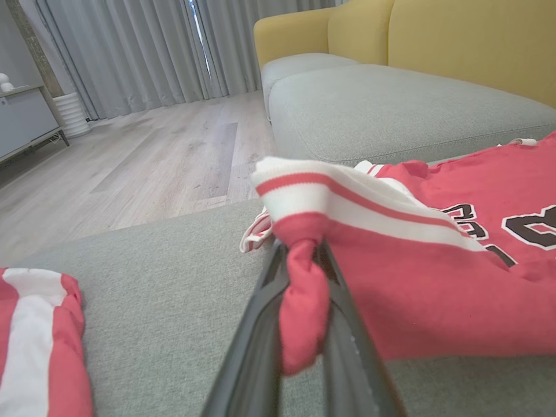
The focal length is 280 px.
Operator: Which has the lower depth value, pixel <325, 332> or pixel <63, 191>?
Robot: The nearer one is pixel <325, 332>.
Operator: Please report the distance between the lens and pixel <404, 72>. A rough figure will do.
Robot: I'd estimate 1.0 m.
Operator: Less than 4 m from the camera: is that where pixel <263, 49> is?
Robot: Yes.
